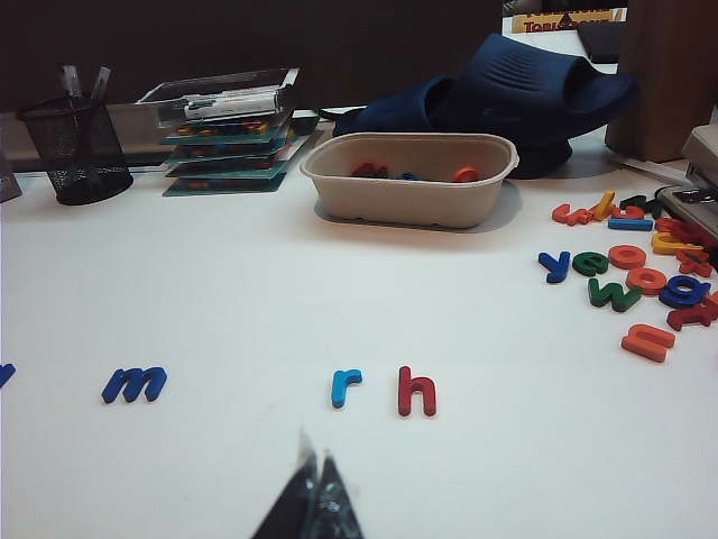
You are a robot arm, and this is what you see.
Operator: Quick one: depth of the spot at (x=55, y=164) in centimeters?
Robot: 55.1
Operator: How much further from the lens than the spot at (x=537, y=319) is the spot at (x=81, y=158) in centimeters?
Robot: 22.2
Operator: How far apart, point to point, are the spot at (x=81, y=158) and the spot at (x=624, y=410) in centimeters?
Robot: 55.8
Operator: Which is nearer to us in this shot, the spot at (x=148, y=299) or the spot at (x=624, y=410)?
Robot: spot at (x=624, y=410)
